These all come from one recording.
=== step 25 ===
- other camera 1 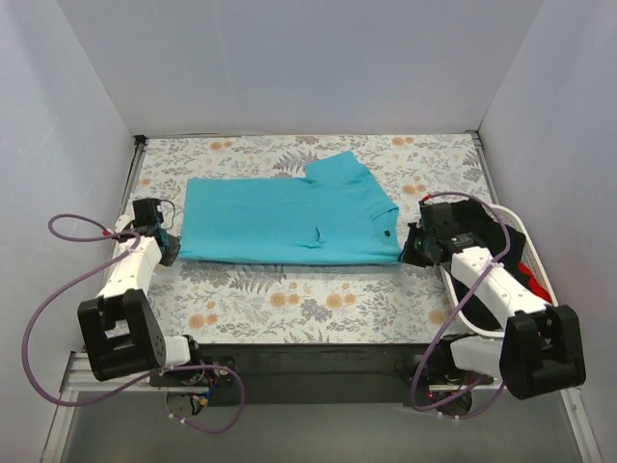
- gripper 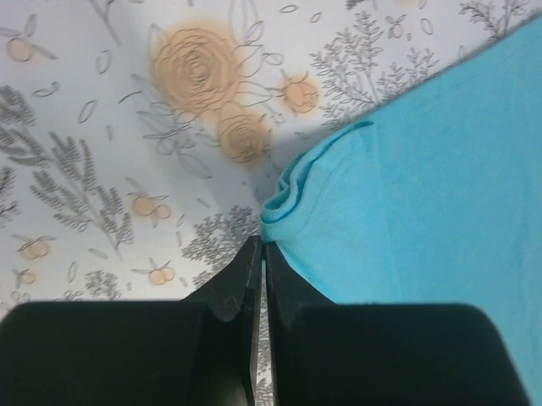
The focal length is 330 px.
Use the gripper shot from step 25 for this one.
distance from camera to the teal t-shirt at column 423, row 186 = 22.5 centimeters
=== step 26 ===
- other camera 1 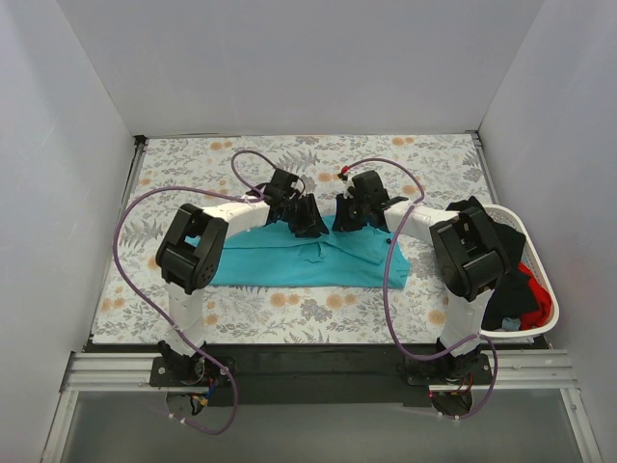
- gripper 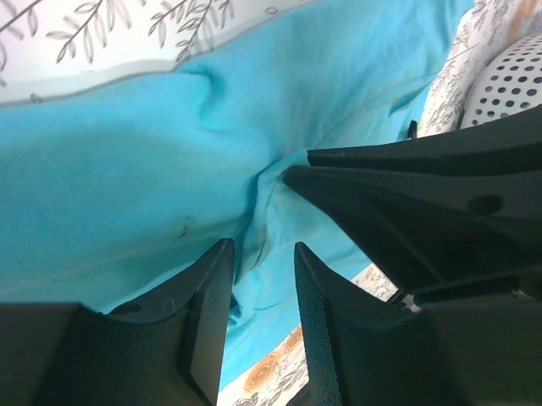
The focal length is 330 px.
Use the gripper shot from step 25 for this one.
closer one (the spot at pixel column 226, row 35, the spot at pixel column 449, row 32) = The spot at pixel column 226, row 35
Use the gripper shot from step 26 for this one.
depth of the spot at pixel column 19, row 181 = 9.3 centimeters
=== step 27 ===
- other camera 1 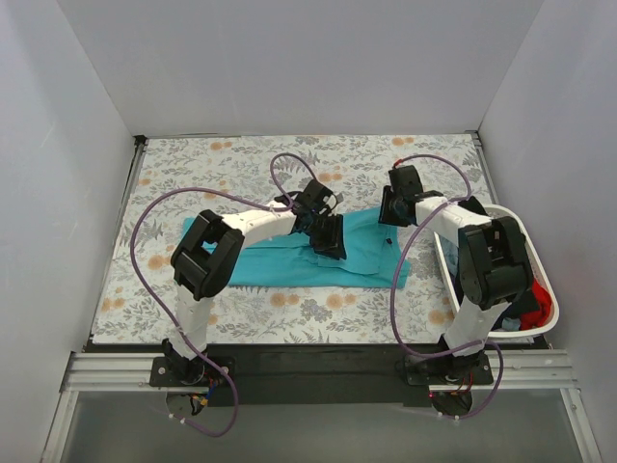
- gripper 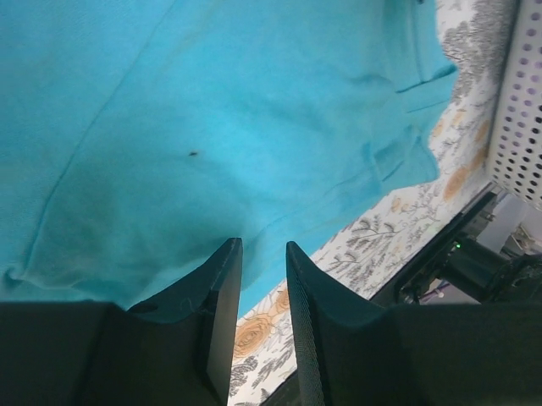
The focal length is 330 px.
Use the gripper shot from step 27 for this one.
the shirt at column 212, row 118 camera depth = 12.8 centimeters
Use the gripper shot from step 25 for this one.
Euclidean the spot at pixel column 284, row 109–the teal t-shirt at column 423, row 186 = 11.3 centimeters
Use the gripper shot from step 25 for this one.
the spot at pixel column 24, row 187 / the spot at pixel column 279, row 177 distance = 13.4 centimeters
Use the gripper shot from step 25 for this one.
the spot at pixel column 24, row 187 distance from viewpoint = 16.6 centimeters
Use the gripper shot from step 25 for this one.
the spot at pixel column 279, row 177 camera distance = 19.9 centimeters
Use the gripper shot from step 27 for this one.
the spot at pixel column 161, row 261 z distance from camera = 14.3 centimeters
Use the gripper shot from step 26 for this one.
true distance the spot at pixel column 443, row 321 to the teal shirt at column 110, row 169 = 10.4 centimeters
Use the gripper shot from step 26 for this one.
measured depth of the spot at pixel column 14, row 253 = 9.8 centimeters
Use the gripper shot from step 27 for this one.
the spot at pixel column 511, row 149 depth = 31.0 centimeters
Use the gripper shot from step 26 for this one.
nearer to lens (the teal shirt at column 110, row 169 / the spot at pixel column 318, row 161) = The teal shirt at column 110, row 169
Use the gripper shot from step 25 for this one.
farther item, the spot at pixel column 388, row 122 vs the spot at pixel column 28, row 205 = The spot at pixel column 388, row 122
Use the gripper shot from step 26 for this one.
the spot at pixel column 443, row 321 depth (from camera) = 3.2 centimeters
